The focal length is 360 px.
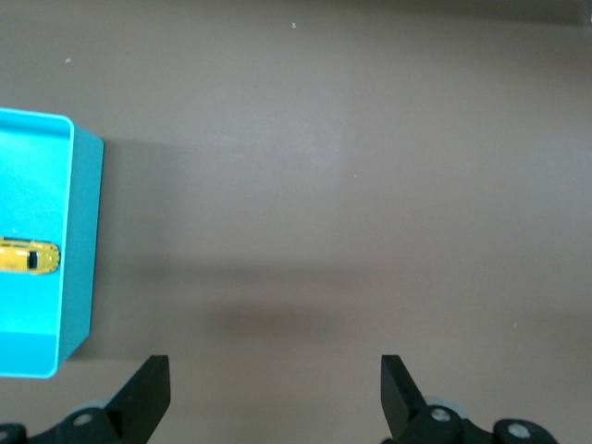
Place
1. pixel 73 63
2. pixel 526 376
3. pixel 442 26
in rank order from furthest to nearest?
pixel 526 376
pixel 442 26
pixel 73 63

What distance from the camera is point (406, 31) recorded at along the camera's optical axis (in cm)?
53.8

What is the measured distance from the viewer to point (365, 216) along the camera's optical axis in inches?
22.13

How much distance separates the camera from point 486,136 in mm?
567

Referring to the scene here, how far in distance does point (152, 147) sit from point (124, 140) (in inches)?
1.58

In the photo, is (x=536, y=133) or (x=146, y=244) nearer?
(x=146, y=244)

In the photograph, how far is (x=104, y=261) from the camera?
0.532m

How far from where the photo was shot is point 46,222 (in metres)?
0.518

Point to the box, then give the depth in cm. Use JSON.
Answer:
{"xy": [80, 240], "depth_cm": 47.0}

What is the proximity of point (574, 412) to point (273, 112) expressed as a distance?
0.734m

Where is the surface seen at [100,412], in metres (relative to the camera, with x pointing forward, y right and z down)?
(0.108, -0.061, 0.057)

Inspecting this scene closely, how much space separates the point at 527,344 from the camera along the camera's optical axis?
2.007 feet

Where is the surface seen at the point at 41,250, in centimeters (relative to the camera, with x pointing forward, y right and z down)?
(49.4, -35.8, 3.4)

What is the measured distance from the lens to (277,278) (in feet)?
1.834

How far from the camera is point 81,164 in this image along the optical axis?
0.448 metres

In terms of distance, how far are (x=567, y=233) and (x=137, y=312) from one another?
2.329 ft

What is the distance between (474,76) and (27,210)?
70.0 centimetres

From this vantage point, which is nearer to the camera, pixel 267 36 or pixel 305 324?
pixel 267 36
